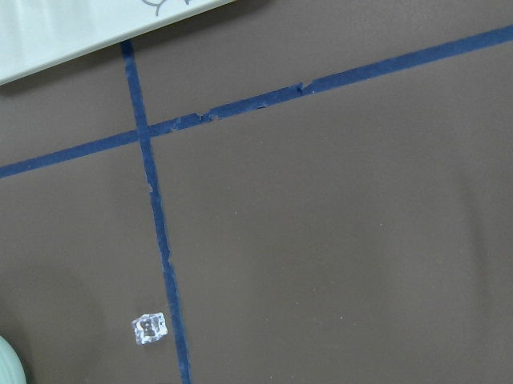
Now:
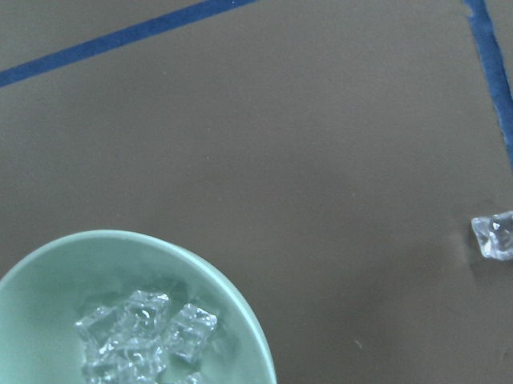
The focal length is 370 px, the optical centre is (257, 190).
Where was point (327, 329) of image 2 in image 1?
[72, 371]
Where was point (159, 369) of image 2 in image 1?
out of view
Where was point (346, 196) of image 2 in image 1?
[84, 294]
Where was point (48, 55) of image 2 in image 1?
out of view
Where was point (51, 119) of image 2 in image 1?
out of view
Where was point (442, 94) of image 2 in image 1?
[133, 238]
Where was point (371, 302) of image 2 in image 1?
[94, 357]
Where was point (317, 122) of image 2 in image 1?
[70, 248]
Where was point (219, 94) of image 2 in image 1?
[20, 225]
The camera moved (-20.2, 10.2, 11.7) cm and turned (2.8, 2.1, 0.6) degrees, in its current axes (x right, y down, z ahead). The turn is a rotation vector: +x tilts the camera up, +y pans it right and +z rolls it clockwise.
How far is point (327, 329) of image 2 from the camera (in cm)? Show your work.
Same point in image 1: (72, 371)
Lens distortion: small
Without the rotation = (72, 371) rotated by (-2.8, -2.1, -0.6) degrees = (52, 400)
Disparity in x = 52 − 327 = -275 px
Pixels from centre = 52 − 257 = -205 px
Depth = (focal length × move right − pixels from centre × move ahead) ÷ disparity = (370 × (-20.2) − (-205) × 11.7) ÷ (-275) = (-7474 − (-2398.5)) ÷ (-275) = -5075.5 ÷ (-275) = 18.5 cm
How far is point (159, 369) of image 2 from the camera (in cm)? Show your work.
Same point in image 1: out of view, so can't triangulate
Estimated depth ≈ 18.8 cm
